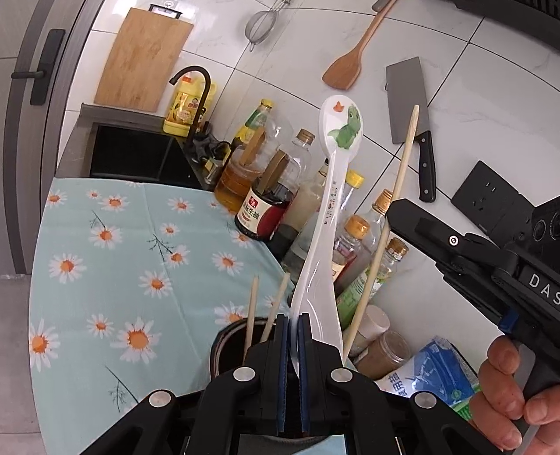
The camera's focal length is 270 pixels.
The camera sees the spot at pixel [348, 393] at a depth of 0.066 m.
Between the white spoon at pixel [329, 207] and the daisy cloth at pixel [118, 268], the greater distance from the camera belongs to the daisy cloth.
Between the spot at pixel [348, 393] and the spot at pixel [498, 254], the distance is 0.094 m.
